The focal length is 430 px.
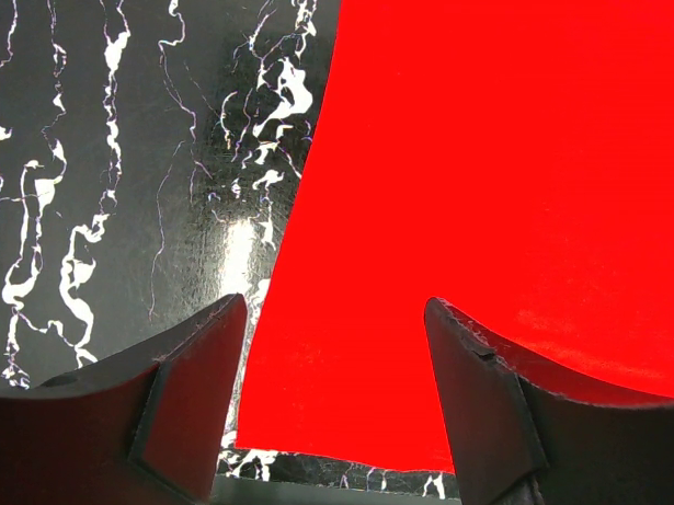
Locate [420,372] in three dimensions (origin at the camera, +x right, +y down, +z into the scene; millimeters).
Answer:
(63, 91, 321)

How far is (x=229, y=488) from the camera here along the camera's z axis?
32.4 cm

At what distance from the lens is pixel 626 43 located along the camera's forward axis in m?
0.308

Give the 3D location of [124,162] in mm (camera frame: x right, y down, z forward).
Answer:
(-150, -63, 301)

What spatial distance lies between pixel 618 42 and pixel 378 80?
17.9cm

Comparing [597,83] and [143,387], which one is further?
[597,83]

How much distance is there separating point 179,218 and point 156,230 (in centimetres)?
1.9

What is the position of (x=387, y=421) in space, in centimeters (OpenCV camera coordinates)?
(3.8, 12.8, 32.3)

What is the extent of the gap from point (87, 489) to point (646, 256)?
37.5cm

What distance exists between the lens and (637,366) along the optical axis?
1.071ft

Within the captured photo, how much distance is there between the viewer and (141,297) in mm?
308

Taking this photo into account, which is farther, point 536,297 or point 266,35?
point 536,297

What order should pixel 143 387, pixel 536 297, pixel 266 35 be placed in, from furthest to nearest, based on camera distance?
1. pixel 536 297
2. pixel 266 35
3. pixel 143 387

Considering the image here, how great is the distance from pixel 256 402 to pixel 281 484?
0.069m

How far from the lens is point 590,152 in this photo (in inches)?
12.27

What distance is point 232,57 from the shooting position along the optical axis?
0.299 metres

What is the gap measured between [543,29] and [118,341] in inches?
15.03

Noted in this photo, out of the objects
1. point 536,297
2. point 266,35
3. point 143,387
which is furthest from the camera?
point 536,297

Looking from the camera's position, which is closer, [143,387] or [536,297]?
[143,387]

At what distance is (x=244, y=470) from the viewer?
1.057ft

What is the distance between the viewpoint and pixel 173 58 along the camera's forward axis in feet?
0.974

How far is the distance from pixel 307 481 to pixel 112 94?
12.48 inches

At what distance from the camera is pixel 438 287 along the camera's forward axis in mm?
315
